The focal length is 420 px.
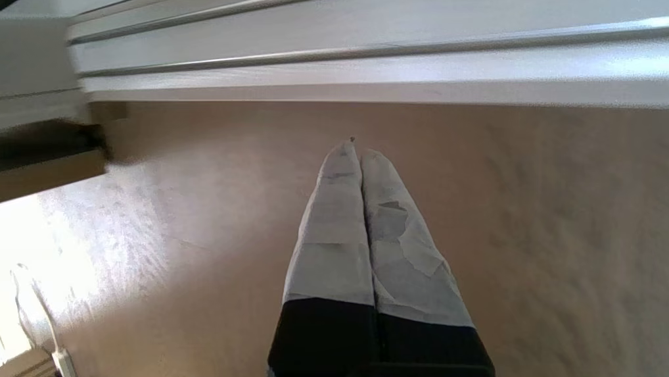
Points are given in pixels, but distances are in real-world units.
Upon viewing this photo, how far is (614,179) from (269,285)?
1.320 ft

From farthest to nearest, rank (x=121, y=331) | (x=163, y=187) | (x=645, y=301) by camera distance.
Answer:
1. (x=121, y=331)
2. (x=163, y=187)
3. (x=645, y=301)

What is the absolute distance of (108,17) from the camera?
47.6 centimetres

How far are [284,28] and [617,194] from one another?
0.267 metres

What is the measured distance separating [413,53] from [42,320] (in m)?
1.567

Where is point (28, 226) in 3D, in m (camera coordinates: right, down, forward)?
(-0.829, 0.103, 1.111)

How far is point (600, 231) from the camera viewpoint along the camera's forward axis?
1.007 ft

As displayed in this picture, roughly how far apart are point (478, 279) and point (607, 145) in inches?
5.88

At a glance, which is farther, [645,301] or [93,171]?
[93,171]

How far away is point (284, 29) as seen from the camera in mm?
331

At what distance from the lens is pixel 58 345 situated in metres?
1.328

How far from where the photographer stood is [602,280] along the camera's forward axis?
31.5 centimetres

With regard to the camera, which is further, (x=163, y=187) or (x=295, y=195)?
(x=163, y=187)

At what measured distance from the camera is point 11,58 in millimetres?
491

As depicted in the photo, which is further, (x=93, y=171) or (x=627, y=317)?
(x=93, y=171)

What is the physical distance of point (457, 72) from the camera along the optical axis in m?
0.261

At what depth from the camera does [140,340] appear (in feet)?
2.909

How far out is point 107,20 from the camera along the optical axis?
1.566 feet

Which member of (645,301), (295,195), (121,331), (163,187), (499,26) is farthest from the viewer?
(121,331)

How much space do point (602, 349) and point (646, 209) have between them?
0.117 m

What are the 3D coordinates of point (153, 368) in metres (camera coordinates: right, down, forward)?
(-0.385, 0.380, 0.887)

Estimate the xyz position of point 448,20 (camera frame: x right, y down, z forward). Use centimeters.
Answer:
(6.9, -10.1, 25.7)

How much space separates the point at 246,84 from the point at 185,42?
9.6 centimetres
